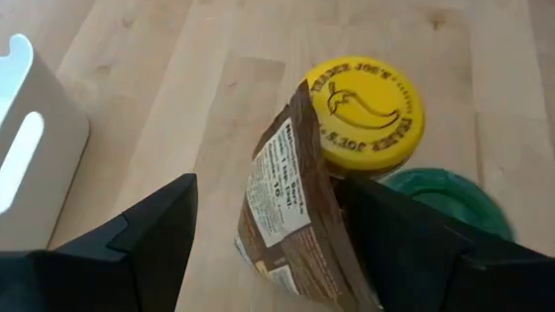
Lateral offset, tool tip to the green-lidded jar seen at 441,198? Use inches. Right by 2.2 inches.
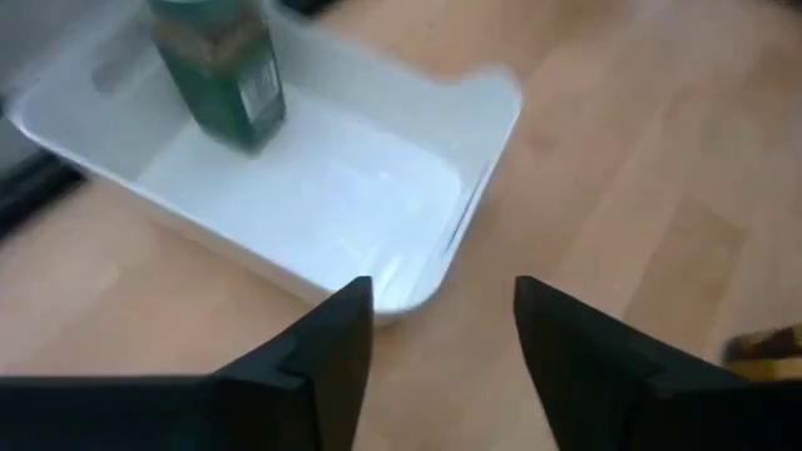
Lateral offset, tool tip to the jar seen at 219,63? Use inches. Left by 3.9 inches.
